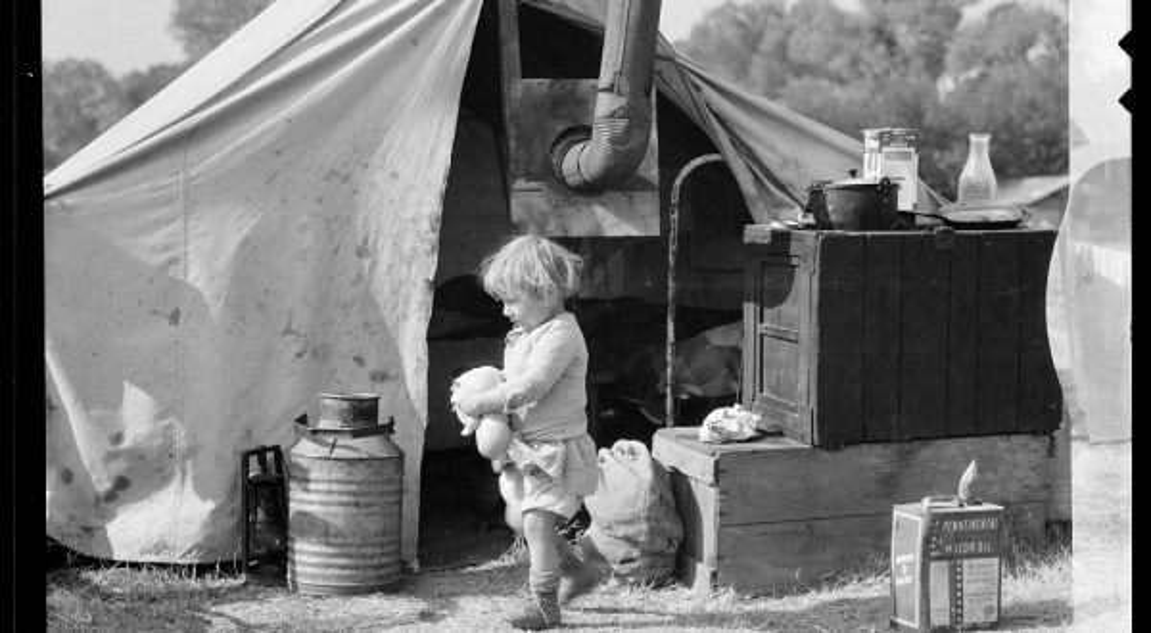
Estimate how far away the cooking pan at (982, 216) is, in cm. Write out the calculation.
Edge pixels: (938, 216), (1027, 216)
True size ~ 33.4 cm
Apparent size = 1027 - 938 = 89 px
Focal length ~ 1420 px
Depth = focal length * true size / apparent size = 1420 * 33.4 / 89 = 532.9 cm
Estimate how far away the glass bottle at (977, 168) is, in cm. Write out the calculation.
Edge pixels: (977, 133), (977, 204)
True size ~ 27.9 cm
Apparent size = 204 - 133 = 71 px
Depth = focal length * true size / apparent size = 1420 * 27.9 / 71 = 558.0 cm
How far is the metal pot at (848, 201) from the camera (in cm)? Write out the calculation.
Edge pixels: (808, 205), (897, 203)
True size ~ 32.6 cm
Apparent size = sqrt((897 - 808)**2 + (205 - 203)**2) = 89 px
Depth = focal length * true size / apparent size = 1420 * 32.6 / 89 = 520.1 cm
